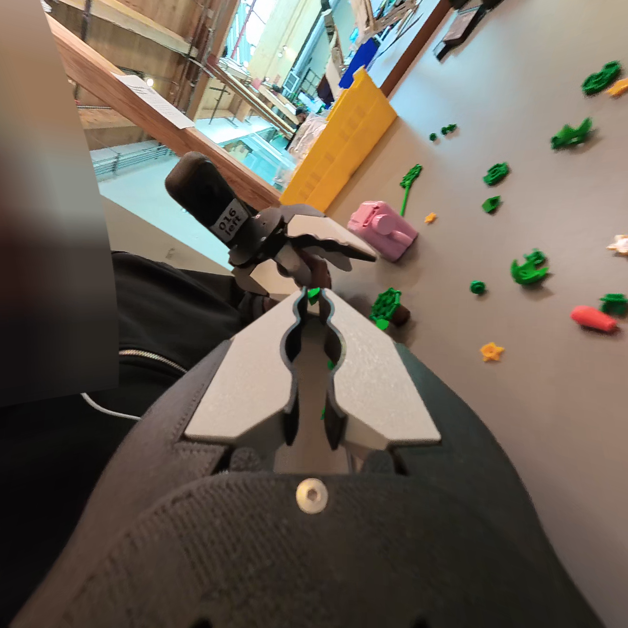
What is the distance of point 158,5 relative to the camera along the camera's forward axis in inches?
145.96

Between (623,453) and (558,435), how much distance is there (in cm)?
1.6

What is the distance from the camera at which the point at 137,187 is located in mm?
4142

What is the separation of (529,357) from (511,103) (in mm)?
234

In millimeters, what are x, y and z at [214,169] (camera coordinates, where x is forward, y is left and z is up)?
(225, 85, 123)

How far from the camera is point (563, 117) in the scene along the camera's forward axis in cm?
16.7

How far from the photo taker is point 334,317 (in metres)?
0.108

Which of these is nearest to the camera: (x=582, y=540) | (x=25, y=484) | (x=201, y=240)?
(x=582, y=540)

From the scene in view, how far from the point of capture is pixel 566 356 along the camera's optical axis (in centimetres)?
10.5

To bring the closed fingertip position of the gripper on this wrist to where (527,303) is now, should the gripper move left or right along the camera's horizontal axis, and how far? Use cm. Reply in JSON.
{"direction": "right", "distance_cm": 10.4}

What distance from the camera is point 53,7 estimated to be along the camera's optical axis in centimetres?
246.7

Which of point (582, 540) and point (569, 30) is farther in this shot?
point (569, 30)

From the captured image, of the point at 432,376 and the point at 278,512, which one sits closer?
the point at 278,512

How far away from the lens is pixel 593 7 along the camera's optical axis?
0.196 metres

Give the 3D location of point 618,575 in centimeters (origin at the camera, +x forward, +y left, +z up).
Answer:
(7.2, -8.3, -7.1)

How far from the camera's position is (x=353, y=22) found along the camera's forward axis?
484.6 cm

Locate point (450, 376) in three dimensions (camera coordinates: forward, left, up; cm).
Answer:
(14.3, -7.4, -3.4)

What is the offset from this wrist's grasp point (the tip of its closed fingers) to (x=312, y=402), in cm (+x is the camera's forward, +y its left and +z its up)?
(9.3, 0.1, -9.7)

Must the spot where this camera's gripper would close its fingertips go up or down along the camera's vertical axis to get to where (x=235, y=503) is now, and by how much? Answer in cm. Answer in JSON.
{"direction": "down", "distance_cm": 4.9}

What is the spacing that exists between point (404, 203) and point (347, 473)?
10.42 inches

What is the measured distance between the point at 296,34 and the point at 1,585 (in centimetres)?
719.5

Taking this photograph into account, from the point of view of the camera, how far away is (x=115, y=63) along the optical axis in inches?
140.22

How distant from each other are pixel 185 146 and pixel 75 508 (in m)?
2.116

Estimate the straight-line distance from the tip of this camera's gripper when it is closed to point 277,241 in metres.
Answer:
0.126

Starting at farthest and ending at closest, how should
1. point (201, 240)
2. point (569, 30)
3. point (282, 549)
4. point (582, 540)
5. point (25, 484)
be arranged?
point (201, 240), point (569, 30), point (25, 484), point (582, 540), point (282, 549)

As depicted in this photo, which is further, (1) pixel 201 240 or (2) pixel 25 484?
(1) pixel 201 240

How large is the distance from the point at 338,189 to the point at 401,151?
21.4 centimetres
